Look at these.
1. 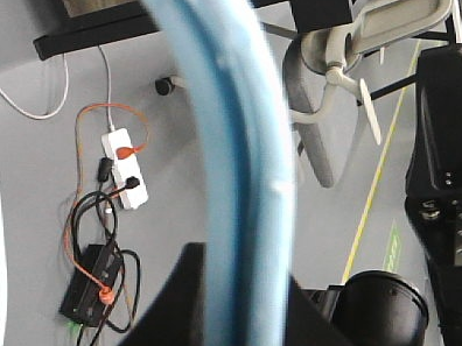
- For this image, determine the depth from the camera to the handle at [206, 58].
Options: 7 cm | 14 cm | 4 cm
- 7 cm
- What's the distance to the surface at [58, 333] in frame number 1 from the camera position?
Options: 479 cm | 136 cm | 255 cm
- 136 cm
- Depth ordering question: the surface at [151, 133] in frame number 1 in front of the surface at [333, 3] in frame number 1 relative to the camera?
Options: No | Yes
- No
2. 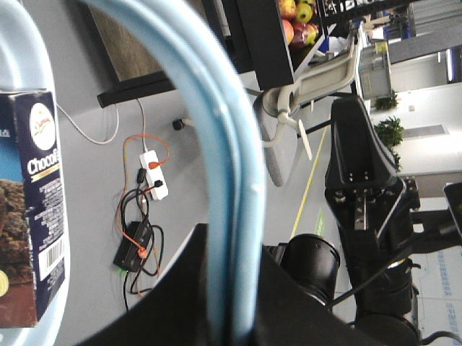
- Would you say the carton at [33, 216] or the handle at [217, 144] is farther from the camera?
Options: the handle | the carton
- the carton
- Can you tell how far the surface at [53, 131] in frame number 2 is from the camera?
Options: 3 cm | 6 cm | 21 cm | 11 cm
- 21 cm
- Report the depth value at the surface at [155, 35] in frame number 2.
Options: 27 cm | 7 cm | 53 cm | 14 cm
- 7 cm
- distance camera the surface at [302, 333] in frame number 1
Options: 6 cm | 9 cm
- 9 cm
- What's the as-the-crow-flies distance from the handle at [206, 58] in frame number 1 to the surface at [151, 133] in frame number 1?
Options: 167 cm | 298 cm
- 167 cm
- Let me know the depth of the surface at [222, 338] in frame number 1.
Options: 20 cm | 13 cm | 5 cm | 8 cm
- 8 cm
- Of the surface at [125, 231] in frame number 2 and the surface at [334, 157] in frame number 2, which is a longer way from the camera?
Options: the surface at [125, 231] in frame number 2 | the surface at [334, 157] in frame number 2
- the surface at [125, 231] in frame number 2
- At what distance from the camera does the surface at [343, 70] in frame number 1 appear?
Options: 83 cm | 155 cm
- 155 cm
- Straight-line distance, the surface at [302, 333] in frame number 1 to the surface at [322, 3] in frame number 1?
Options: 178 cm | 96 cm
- 96 cm
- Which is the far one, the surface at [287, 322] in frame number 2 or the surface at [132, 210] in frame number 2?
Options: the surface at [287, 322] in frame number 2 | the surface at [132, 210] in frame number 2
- the surface at [132, 210] in frame number 2
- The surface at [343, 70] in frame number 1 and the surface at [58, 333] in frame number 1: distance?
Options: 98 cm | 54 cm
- 98 cm
